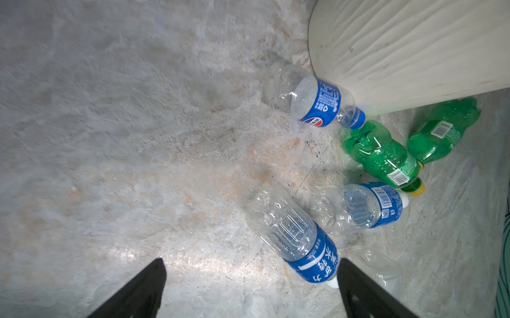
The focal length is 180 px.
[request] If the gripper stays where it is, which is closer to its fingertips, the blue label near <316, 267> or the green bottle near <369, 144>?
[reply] the blue label
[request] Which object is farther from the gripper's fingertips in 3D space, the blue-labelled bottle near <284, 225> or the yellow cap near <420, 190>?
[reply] the yellow cap
